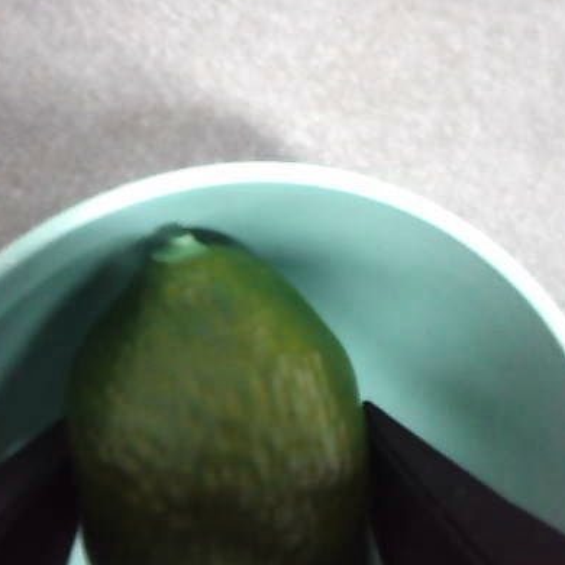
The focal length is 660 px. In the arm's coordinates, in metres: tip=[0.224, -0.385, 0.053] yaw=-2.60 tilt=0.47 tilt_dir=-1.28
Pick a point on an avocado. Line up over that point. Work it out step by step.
Avocado: at (218, 417)
Where the gripper would land: (230, 424)
Gap right in the image ≈ -0.007 m
Gap up in the image ≈ 0.005 m
Image right, in the arm's axes = (cos(yaw), sin(yaw)) = (cos(-2.60), sin(-2.60)) = (-0.857, -0.516)
Image up, in the arm's axes = (-sin(yaw), cos(yaw)) = (0.516, -0.857)
Move = gap right * image right + gap up * image up = -0.007 * (-0.857, -0.516) + 0.005 * (0.516, -0.857) = (0.009, -0.001) m
Goal = tip + move = (0.224, -0.385) + (0.009, -0.001) = (0.233, -0.386) m
Distance to move = sqrt(0.009^2 + (-0.001)^2) = 0.009 m
Lined up before moving (within 0.02 m)? 0.009 < 0.02, so yes
